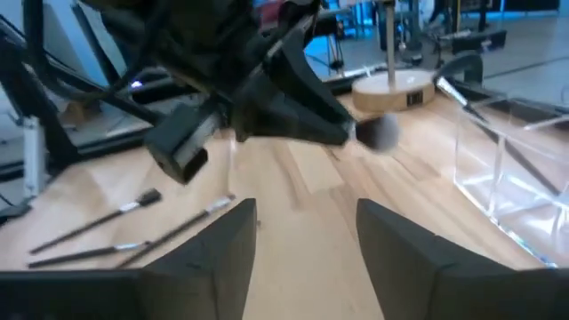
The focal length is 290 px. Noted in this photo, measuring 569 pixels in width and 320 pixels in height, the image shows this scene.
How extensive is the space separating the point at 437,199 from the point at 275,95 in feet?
0.618

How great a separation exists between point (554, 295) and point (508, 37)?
5.005 m

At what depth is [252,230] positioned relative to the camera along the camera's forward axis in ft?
0.291

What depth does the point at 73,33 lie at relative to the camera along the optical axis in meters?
4.054

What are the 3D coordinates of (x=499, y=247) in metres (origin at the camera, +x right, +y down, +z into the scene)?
(0.163, 0.065, 0.214)

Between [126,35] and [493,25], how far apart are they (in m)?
5.206

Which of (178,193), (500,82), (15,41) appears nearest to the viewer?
(178,193)

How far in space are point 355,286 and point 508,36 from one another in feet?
16.253

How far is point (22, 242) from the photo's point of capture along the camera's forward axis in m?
0.360

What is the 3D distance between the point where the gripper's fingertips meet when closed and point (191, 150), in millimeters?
105

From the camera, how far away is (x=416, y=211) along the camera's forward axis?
266 millimetres

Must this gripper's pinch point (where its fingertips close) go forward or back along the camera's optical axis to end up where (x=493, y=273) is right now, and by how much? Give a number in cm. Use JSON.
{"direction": "back", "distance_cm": 5.3}

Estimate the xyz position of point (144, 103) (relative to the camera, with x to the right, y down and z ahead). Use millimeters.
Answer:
(-289, -121, 601)

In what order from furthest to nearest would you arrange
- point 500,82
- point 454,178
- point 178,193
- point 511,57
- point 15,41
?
point 511,57
point 500,82
point 15,41
point 178,193
point 454,178

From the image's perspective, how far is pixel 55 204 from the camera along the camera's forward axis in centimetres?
43.1

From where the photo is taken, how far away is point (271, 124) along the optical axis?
0.653 feet

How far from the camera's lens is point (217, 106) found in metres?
0.186

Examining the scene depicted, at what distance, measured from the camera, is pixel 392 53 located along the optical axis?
1.609ft

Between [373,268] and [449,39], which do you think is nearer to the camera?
[373,268]

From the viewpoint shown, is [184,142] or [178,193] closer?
[184,142]

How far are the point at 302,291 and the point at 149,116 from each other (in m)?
0.483

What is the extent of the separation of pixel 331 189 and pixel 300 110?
14.6 cm

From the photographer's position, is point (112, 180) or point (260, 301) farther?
point (112, 180)

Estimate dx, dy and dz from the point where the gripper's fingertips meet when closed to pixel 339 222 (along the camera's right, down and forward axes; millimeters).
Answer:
(44, 40, 164)

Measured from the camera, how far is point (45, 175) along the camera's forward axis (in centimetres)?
51.1

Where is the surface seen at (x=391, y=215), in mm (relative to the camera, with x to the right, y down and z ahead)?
(34, 17, 89)

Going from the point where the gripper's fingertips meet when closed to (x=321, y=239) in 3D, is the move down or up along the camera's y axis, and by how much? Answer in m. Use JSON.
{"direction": "down", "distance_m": 0.052}
